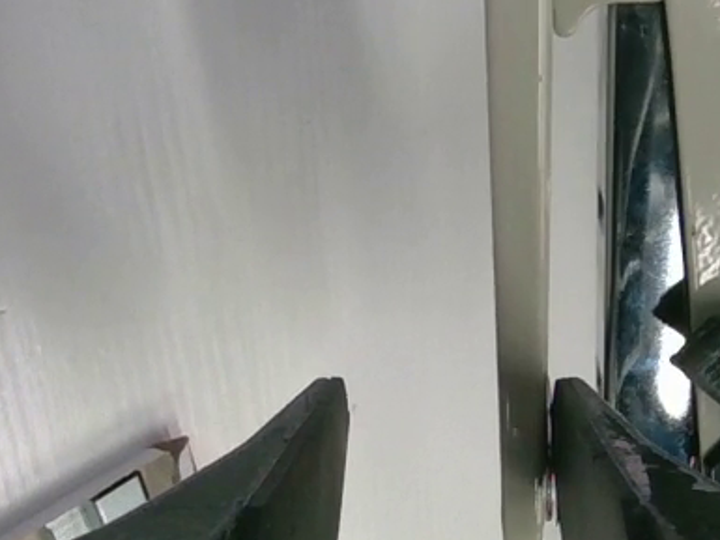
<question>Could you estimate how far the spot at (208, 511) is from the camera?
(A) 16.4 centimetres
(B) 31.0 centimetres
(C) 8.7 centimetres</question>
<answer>C</answer>
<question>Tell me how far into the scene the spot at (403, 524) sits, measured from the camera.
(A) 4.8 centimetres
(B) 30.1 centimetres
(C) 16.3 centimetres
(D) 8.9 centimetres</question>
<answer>B</answer>
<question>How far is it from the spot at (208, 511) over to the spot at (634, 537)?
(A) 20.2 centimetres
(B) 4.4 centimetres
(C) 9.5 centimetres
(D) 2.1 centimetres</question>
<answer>B</answer>
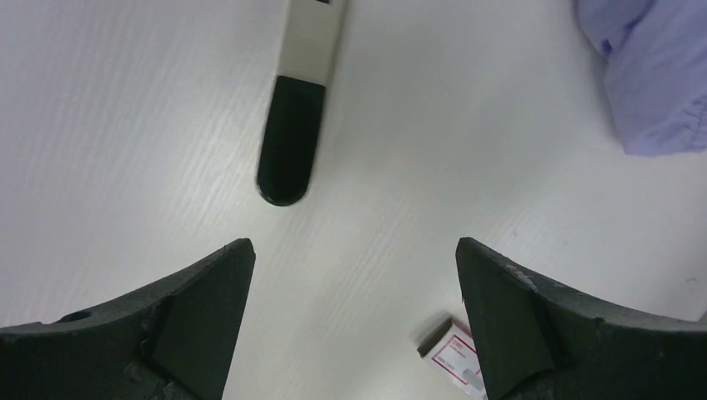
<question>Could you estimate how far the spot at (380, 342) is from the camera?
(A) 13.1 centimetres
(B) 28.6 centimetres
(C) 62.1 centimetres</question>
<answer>B</answer>
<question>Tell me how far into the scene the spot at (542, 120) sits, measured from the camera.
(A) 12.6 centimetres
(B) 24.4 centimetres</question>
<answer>B</answer>
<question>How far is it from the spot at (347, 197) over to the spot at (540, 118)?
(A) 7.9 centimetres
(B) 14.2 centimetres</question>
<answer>B</answer>
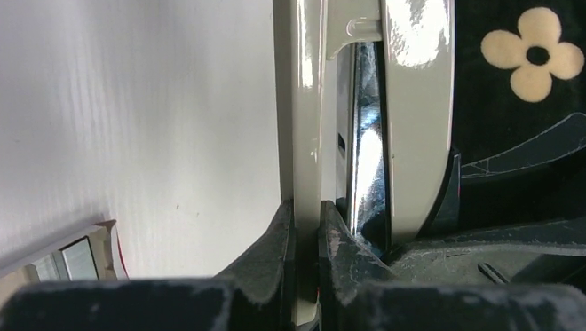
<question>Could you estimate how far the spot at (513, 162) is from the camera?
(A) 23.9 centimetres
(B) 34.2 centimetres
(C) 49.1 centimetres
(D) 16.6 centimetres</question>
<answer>D</answer>
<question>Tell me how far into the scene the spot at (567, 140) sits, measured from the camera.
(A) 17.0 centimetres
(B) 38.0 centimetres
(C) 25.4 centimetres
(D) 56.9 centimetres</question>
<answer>A</answer>
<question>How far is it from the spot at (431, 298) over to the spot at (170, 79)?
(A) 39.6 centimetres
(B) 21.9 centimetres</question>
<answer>B</answer>
